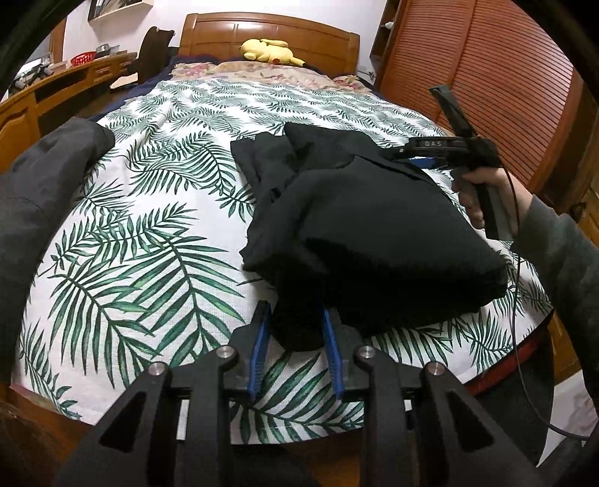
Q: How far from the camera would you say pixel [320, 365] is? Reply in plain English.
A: The depth of pixel [320, 365] is 13 cm.
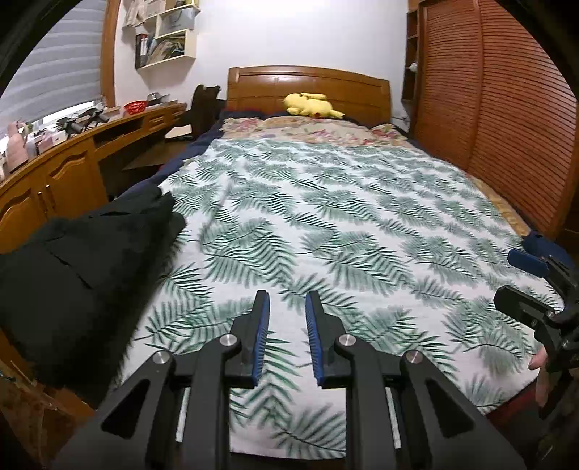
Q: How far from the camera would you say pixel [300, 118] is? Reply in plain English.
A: The depth of pixel [300, 118] is 148 cm.
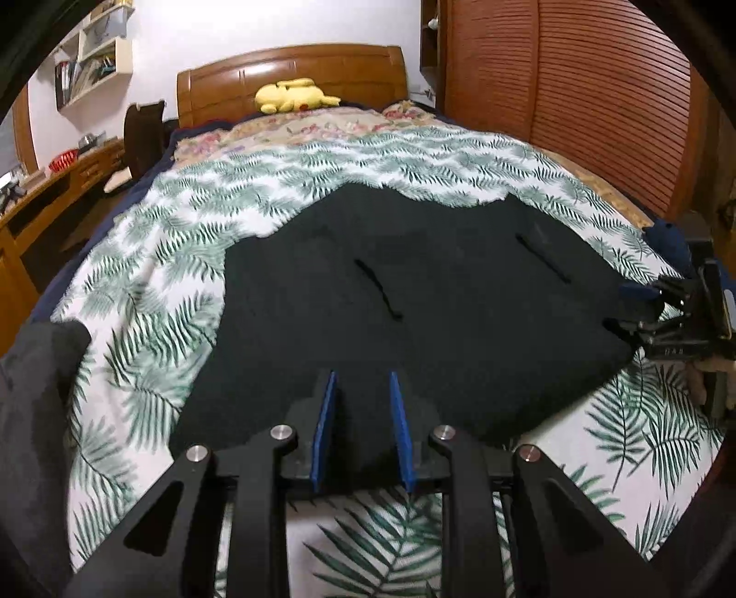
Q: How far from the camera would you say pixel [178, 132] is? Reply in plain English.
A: The depth of pixel [178, 132] is 108 cm.
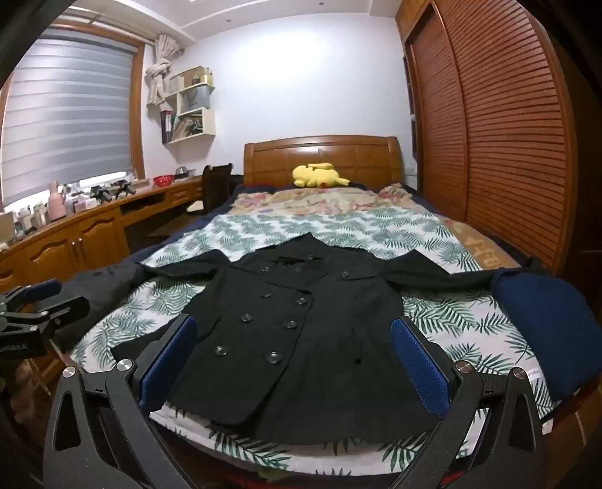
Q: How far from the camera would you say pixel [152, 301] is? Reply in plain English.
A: The depth of pixel [152, 301] is 51 cm.
